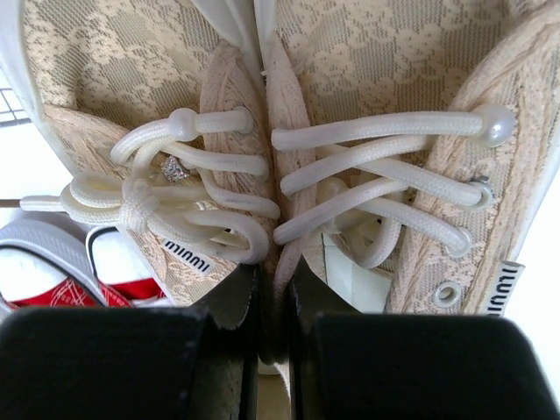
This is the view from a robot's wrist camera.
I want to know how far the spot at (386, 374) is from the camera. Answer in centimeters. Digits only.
3.0

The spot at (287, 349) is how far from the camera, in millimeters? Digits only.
114

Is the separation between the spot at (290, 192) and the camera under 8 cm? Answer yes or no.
no

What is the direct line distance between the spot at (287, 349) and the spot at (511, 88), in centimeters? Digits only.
10.3

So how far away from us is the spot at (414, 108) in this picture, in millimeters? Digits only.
138

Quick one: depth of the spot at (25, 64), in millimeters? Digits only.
126

